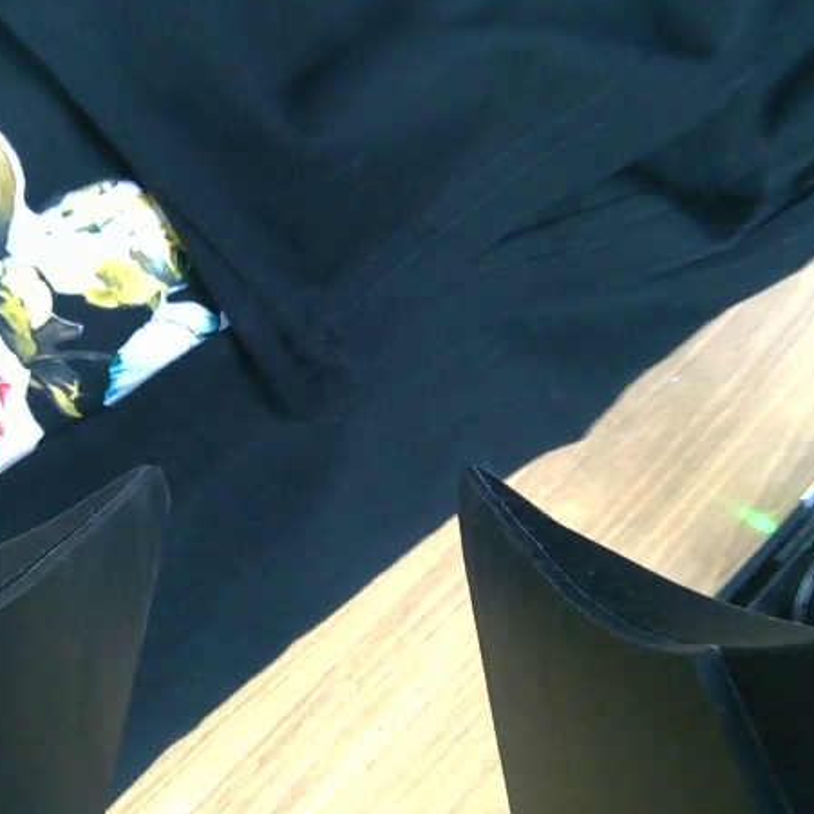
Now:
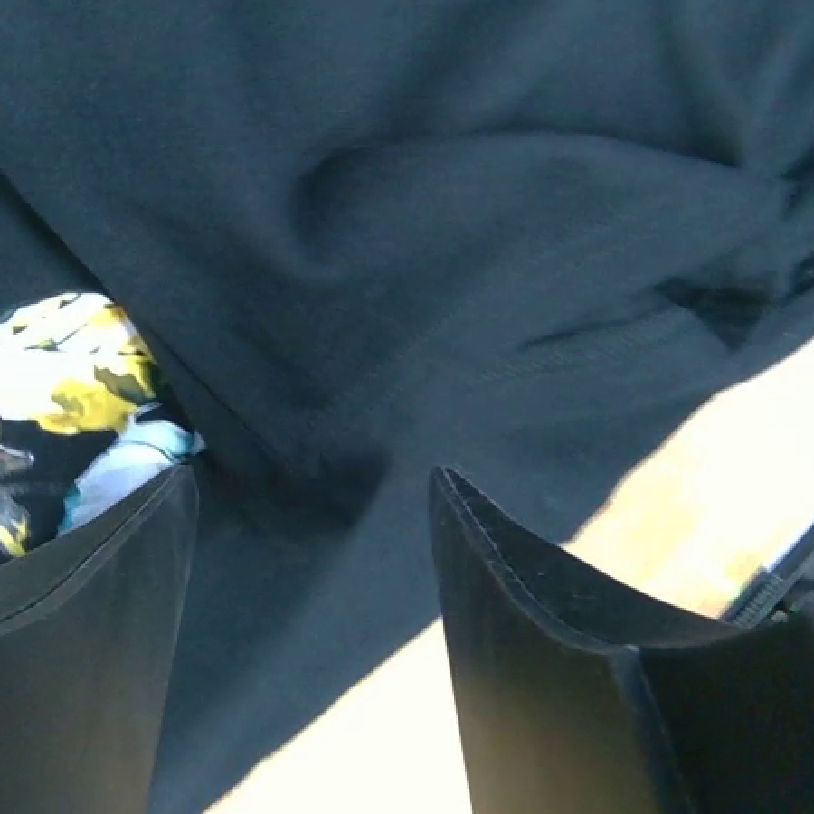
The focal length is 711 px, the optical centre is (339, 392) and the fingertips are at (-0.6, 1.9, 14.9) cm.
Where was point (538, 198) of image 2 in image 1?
[511, 87]
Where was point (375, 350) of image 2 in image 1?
[370, 229]
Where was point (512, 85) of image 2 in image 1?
out of view
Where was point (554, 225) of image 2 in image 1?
[527, 113]
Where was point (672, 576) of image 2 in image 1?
[696, 503]
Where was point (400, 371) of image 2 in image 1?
[395, 254]
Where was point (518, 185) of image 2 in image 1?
[492, 75]
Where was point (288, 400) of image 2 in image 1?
[296, 276]
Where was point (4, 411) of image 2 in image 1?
[57, 285]
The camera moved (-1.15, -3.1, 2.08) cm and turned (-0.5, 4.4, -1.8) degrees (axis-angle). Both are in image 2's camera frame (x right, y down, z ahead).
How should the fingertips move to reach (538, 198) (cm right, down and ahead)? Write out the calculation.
In image 1: (511, 87)
Lens distortion: small
Without the rotation = (511, 87) rotated by (0.5, -4.4, 1.8) degrees = (464, 89)
Parallax in y = 89 - 198 = -109 px
Pixels from centre = 89 - 392 = -303 px
Depth = (focal length * move down - pixels from centre * move ahead) / parallax = (711 * (-3.1) - (-303) * 2.08) / (-109) = (-2204.1 - (-630.24)) / (-109) = -1573.86 / (-109) = 14.4 cm
Right of the camera = (x - centre x) * depth / focal length = (538 - 339) * 14.4 / 711 = 4.0 cm
Down from the camera = (y - centre y) * depth / focal length = (198 - 392) * 14.4 / 711 = -3.9 cm
Offset = (right, down, depth) - fingertips = (4.0, -3.9, 14.4) - (-0.6, 1.9, 14.9) = (4.6, -5.8, -0.5) cm
Between the fingers? no
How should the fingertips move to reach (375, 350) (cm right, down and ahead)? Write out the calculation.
In image 1: (370, 229)
Lens distortion: small
Without the rotation = (370, 229) rotated by (0.5, -4.4, 1.8) degrees = (321, 223)
Parallax in y = 223 - 350 = -127 px
Pixels from centre = 223 - 392 = -169 px
Depth = (focal length * move down - pixels from centre * move ahead) / parallax = (711 * (-3.1) - (-169) * 2.08) / (-127) = (-2204.1 - (-351.52)) / (-127) = -1852.58 / (-127) = 14.6 cm
Right of the camera = (x - centre x) * depth / focal length = (375 - 339) * 14.6 / 711 = 0.7 cm
Down from the camera = (y - centre y) * depth / focal length = (350 - 392) * 14.6 / 711 = -0.9 cm
Offset = (right, down, depth) - fingertips = (0.7, -0.9, 14.6) - (-0.6, 1.9, 14.9) = (1.3, -2.8, -0.3) cm
Between the fingers? no
